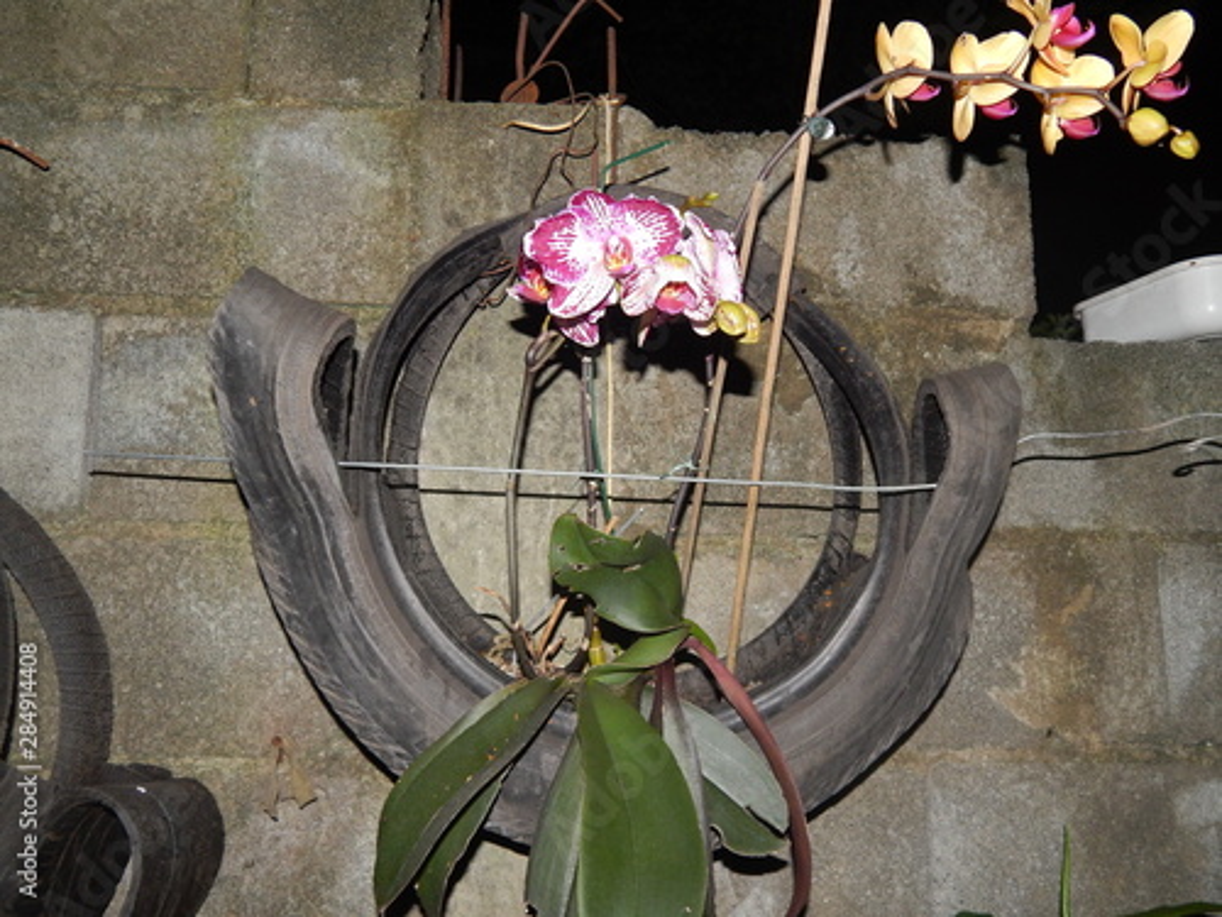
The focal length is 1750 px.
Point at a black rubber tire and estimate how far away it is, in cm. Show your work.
Position in the image: (426, 622)
Edge pixels: (235, 468), (969, 585)
Size in the image = √((969 - 235)² + (585 - 468)²) = 743 px
True size ≈ 58.3 cm
Depth = focal length · true size / size in the image = 1750 · 58.3 / 743 = 137.3 cm
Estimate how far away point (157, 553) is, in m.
1.53
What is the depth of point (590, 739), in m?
1.25
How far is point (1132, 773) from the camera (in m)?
1.58
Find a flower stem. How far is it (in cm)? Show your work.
Position in the image: (516, 458)
Edge pixels: (512, 632), (543, 328)
Size in the image = √((543 - 512)² + (632 - 328)²) = 306 px
True size ≈ 24.7 cm
Depth = focal length · true size / size in the image = 1750 · 24.7 / 306 = 141.3 cm
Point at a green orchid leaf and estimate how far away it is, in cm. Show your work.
Position in the image: (736, 769)
Edge pixels: (685, 703), (788, 827)
Size in the image = √((788 - 685)² + (827 - 703)²) = 161 px
True size ≈ 12.1 cm
Depth = focal length · true size / size in the image = 1750 · 12.1 / 161 = 131.5 cm
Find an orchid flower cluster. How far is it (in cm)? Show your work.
Position in the image: (631, 267)
Edge pixels: (521, 253), (741, 284)
Size in the image = √((741 - 521)² + (284 - 253)²) = 222 px
True size ≈ 16.7 cm
Depth = focal length · true size / size in the image = 1750 · 16.7 / 222 = 131.6 cm
